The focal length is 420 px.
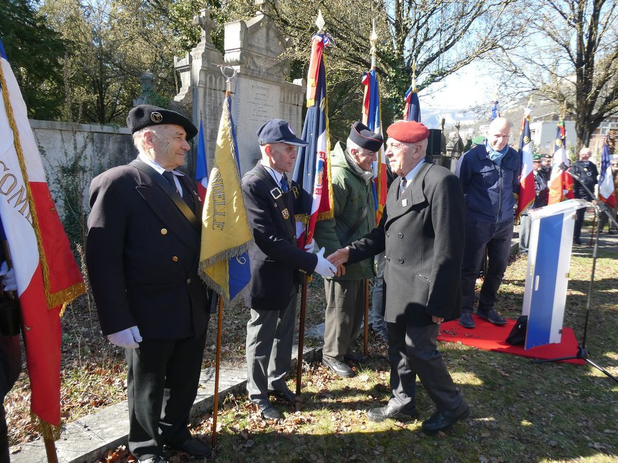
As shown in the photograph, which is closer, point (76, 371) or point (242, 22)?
point (76, 371)

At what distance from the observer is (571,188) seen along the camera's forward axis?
9653 millimetres

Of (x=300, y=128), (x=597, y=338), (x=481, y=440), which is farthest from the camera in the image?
(x=300, y=128)

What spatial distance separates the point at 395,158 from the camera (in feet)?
10.1

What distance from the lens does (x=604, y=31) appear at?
13.6m

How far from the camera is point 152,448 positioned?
257 centimetres

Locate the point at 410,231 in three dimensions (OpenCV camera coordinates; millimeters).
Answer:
(728, 0, 3010)

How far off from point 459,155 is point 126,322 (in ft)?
56.1

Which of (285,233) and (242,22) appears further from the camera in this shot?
(242,22)

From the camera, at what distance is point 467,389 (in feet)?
12.7

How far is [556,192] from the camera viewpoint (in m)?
9.22

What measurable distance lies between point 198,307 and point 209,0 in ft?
47.5

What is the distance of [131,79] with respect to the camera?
1787cm

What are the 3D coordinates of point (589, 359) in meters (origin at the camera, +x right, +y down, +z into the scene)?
(2.89, 1.32, 4.32)

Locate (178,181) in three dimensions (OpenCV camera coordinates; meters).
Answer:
(-0.84, -0.32, 2.68)

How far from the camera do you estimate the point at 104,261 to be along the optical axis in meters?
2.24

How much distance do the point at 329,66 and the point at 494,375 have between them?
10.3 m

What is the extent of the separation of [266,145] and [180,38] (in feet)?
49.3

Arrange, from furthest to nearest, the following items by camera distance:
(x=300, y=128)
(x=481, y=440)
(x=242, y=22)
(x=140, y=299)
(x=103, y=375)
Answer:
1. (x=300, y=128)
2. (x=242, y=22)
3. (x=103, y=375)
4. (x=481, y=440)
5. (x=140, y=299)

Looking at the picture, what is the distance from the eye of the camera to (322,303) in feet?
20.1

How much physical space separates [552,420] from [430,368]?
131 cm

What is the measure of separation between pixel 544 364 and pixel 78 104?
54.4 feet

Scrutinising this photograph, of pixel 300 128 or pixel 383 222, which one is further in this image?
pixel 300 128
